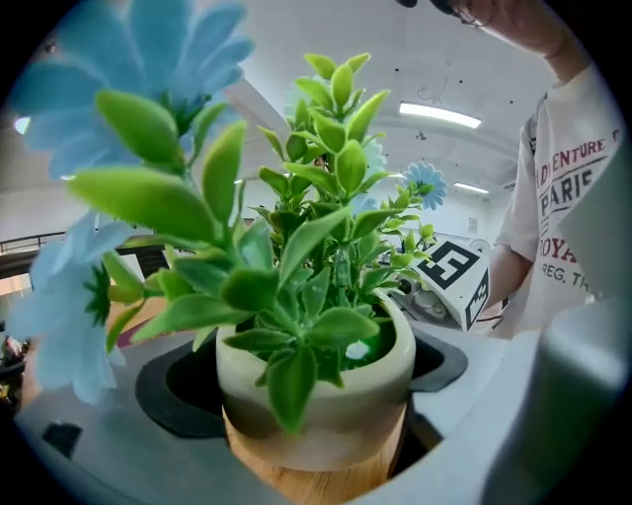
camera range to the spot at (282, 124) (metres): 1.20
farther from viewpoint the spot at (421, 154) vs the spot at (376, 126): spot at (421, 154)
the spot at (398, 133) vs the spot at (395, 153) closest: spot at (398, 133)
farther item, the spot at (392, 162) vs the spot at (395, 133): spot at (392, 162)
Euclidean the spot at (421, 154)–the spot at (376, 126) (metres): 1.57
